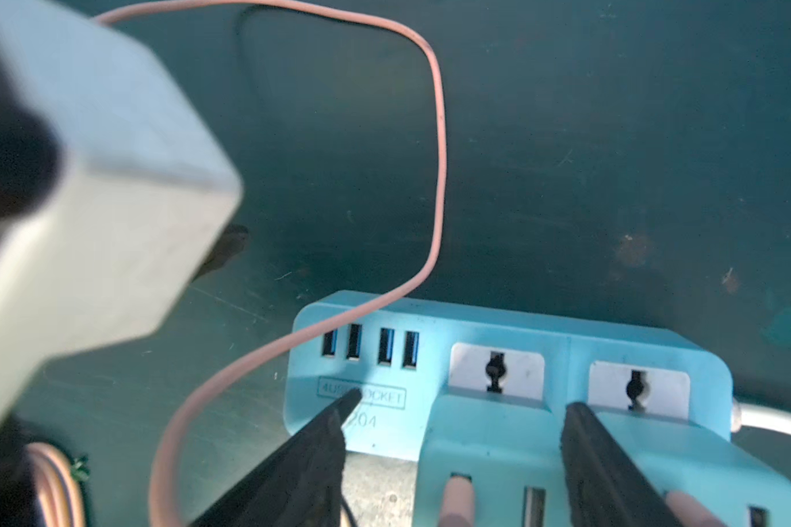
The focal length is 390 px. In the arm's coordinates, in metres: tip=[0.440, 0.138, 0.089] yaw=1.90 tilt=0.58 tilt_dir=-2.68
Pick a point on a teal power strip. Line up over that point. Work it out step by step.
Teal power strip: at (468, 379)
Where the gripper would land: (450, 413)
Error right in the image ~ 0.004 m
Error up in the image ~ 0.001 m
Image right, in the arm's axes = (cos(yaw), sin(yaw)) = (cos(1.90), sin(1.90)) = (-0.323, 0.946)
Image up, in the arm's axes = (-sin(yaw), cos(yaw)) = (-0.946, -0.323)
Move = error right * image right + error up * image up = 0.004 * (-0.323, 0.946) + 0.001 * (-0.946, -0.323) = (-0.002, 0.003) m
Goal = tip + move = (0.440, 0.138) + (-0.002, 0.003) = (0.438, 0.141) m
Length of the move = sqrt((-0.002)**2 + 0.003**2) = 0.004 m
Lined up already (within 0.02 m)? 0.004 < 0.02, so yes
